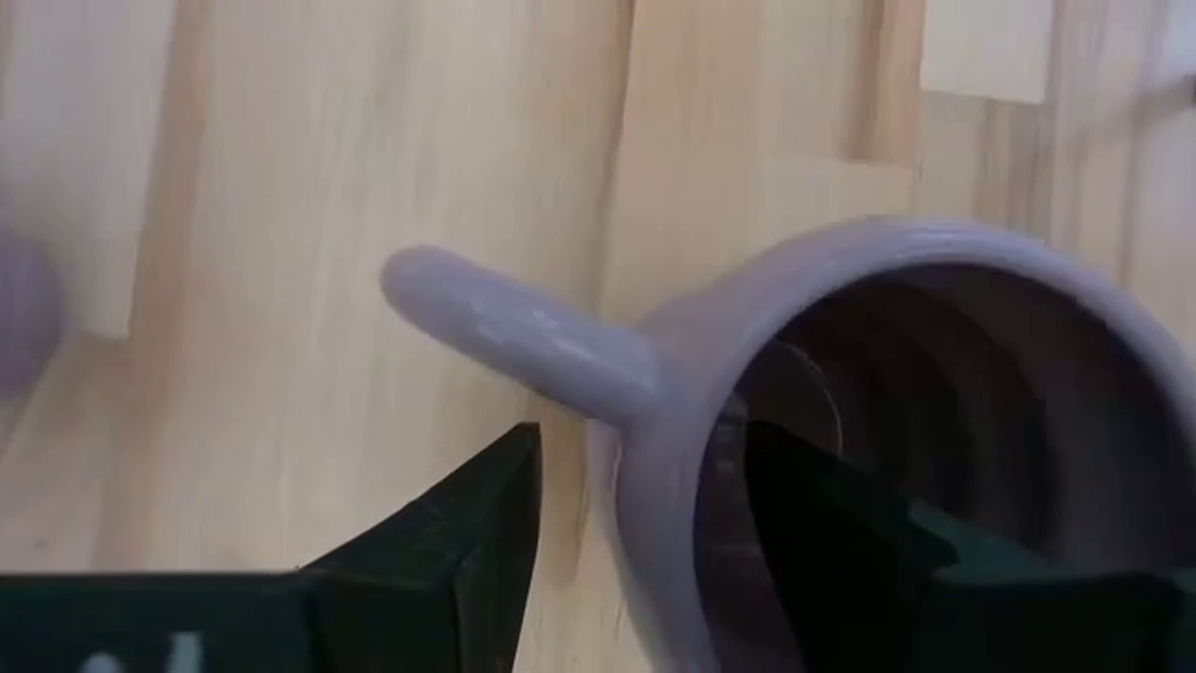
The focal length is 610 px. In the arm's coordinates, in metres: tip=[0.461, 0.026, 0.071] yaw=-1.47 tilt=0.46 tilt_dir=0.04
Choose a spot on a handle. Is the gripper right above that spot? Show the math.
Handle: at (587, 363)
Going straight down, the gripper lands at: (651, 442)
Error right in the image ≈ -0.012 m
Error up in the image ≈ 0.012 m
Image right, in the arm's axes = (cos(yaw), sin(yaw)) = (cos(-1.47), sin(-1.47)) = (0.101, -0.995)
Image up, in the arm's axes = (-sin(yaw), cos(yaw)) = (0.995, 0.101)
Move = error right · image right + error up · image up = -0.012 · (0.101, -0.995) + 0.012 · (0.995, 0.101) = (0.011, 0.013) m
Goal = tip + move = (0.461, 0.026) + (0.011, 0.013) = (0.472, 0.039) m
Length of the move = √(0.011² + 0.013²) = 0.017 m
Lined up (within 0.02 m)? 0.017 < 0.02, so yes
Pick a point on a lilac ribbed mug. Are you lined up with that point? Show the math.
Lilac ribbed mug: at (911, 335)
Going straight down, the gripper lands at: (651, 442)
Error right in the image ≈ 0.056 m
Error up in the image ≈ 0.020 m
Image right, in the arm's axes = (cos(yaw), sin(yaw)) = (cos(-1.47), sin(-1.47)) = (0.101, -0.995)
Image up, in the arm's axes = (-sin(yaw), cos(yaw)) = (0.995, 0.101)
Move = error right · image right + error up · image up = 0.056 · (0.101, -0.995) + 0.020 · (0.995, 0.101) = (0.026, -0.054) m
Goal = tip + move = (0.461, 0.026) + (0.026, -0.054) = (0.487, -0.028) m
Length of the move = √(0.026² + (-0.054)²) = 0.060 m
Lined up (within 0.02 m)? 0.060 ≥ 0.02, so no
